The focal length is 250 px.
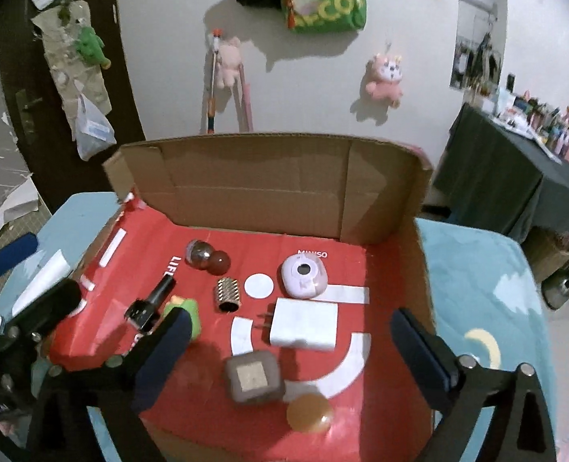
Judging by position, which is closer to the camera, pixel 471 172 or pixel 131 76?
pixel 471 172

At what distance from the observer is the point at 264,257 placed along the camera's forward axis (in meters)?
0.294

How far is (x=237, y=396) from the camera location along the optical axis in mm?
168

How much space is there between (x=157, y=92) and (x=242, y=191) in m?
1.341

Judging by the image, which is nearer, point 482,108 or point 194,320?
point 194,320

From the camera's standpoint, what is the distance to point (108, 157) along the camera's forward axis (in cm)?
108.1

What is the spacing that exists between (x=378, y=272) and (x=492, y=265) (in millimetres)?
193

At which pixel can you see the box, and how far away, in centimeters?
(257, 185), 27.1 centimeters

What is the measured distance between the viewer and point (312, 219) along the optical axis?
0.946 feet

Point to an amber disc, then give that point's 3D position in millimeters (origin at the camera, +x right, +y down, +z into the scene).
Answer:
(310, 414), at (20, 144, 156)

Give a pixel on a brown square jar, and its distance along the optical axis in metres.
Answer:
[254,377], 0.179 metres

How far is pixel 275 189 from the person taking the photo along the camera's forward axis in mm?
270

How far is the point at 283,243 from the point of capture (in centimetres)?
30.6

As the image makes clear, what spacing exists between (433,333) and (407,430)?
82 mm

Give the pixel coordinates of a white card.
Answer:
(43, 278)

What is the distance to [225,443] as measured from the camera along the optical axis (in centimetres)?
14.9

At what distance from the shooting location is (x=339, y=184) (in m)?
0.248

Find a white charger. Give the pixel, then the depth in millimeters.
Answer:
[305,325], 207 millimeters

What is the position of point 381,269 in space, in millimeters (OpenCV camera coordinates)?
(111, 44, 265)

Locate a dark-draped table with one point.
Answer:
(512, 185)

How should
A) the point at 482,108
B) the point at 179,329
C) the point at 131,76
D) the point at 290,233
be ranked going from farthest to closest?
the point at 131,76
the point at 482,108
the point at 290,233
the point at 179,329

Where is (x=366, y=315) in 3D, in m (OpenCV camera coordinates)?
(0.085, 0.087, 0.234)

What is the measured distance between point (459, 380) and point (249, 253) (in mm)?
265
